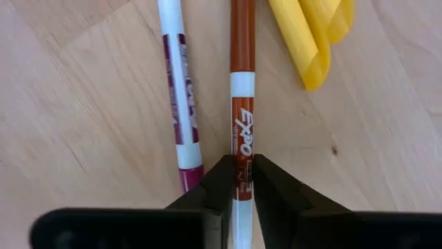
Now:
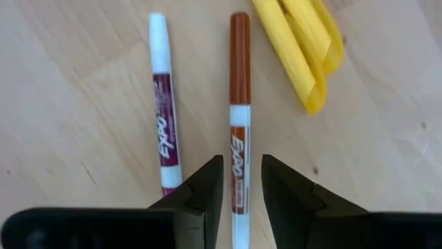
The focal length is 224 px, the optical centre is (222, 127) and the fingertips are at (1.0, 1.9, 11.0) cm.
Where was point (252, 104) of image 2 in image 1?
[256, 72]
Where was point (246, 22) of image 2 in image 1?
out of view
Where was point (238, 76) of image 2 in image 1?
[242, 38]
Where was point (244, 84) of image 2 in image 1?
[247, 47]
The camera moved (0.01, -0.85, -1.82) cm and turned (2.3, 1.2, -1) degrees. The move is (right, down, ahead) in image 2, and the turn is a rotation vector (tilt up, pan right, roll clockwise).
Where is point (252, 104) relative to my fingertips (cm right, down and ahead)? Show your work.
Same point in image 1: (256, 72)
Lens distortion: small
Without the rotation = (256, 72) rotated by (-2.3, -1.2, 1) degrees = (252, 82)
Parallax in y = 82 - 104 = -22 px
Pixels from centre = 82 - 127 = -45 px
Depth = (focal length * move down - pixels from centre * move ahead) / parallax = (224 * (-0.85) - (-45) * (-1.82)) / (-22) = (-190.4 - 81.9) / (-22) = -272.3 / (-22) = 12.4 cm
Right of the camera = (x - centre x) * depth / focal length = (252 - 222) * 12.4 / 224 = 1.7 cm
Down from the camera = (y - centre y) * depth / focal length = (104 - 127) * 12.4 / 224 = -1.3 cm
From the fingertips = (right, down, depth) - fingertips = (1.7, -1.3, 12.4) - (1.0, 1.9, 11.0) = (0.7, -3.2, 1.4) cm
Between the fingers? no
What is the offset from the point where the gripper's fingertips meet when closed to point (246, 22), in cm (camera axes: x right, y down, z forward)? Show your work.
Same point in image 1: out of view, so can't triangulate
Depth by eye ~ 11.3 cm
Right of the camera = (x - centre x) * depth / focal length = (246 - 222) * 11.3 / 224 = 1.2 cm
Down from the camera = (y - centre y) * depth / focal length = (22 - 127) * 11.3 / 224 = -5.3 cm
From the fingertips = (right, down, depth) - fingertips = (1.2, -5.3, 11.3) - (1.0, 1.9, 11.0) = (0.2, -7.2, 0.3) cm
Between the fingers? no
